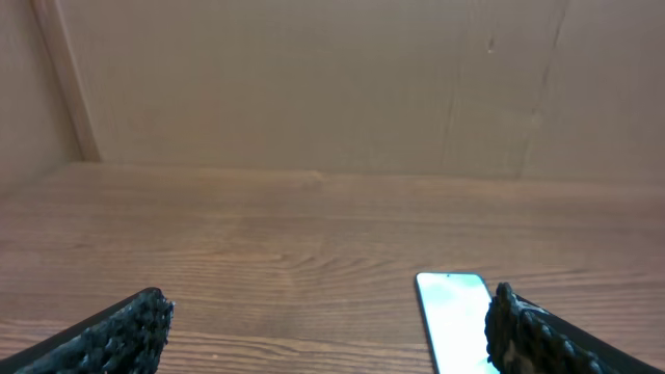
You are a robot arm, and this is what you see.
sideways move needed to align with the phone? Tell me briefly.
Maybe 0.128 meters right.

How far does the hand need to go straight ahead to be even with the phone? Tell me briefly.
0.194 meters from the fingertips.

